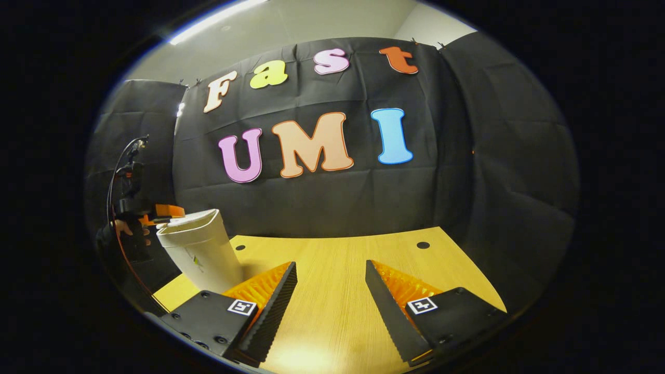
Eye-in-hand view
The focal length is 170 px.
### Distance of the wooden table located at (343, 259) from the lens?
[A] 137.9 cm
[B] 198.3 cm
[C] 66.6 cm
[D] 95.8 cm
[C] 66.6 cm

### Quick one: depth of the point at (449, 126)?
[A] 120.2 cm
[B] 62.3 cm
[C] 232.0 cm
[B] 62.3 cm

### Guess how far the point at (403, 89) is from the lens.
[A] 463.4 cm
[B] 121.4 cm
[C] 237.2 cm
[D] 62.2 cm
[D] 62.2 cm

